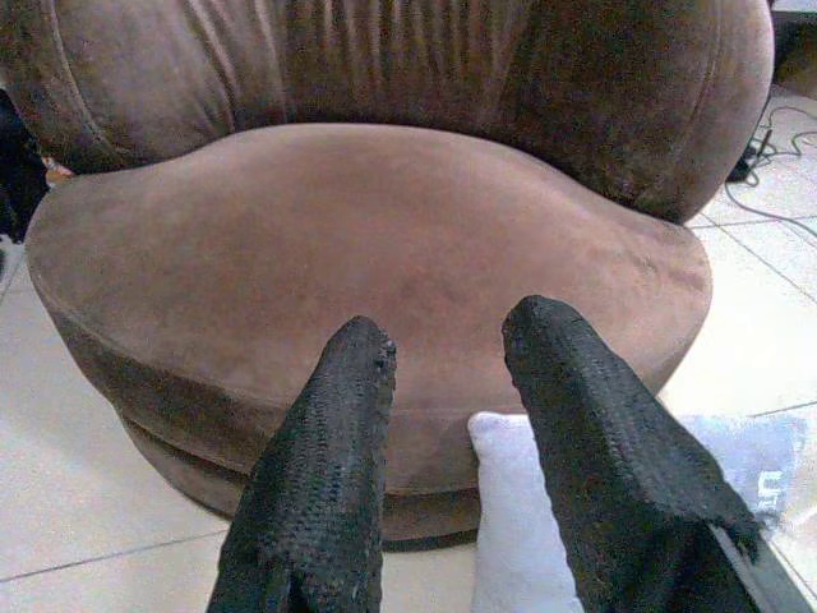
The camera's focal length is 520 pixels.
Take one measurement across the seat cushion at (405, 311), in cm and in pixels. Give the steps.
Real span ≈ 67.0 cm
Endpoints: (28, 257), (684, 352)
Span in the image = √((684 - 28)² + (352 - 257)²) = 663 px
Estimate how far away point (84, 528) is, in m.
0.671
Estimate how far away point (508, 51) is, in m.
0.733
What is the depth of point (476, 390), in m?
0.436
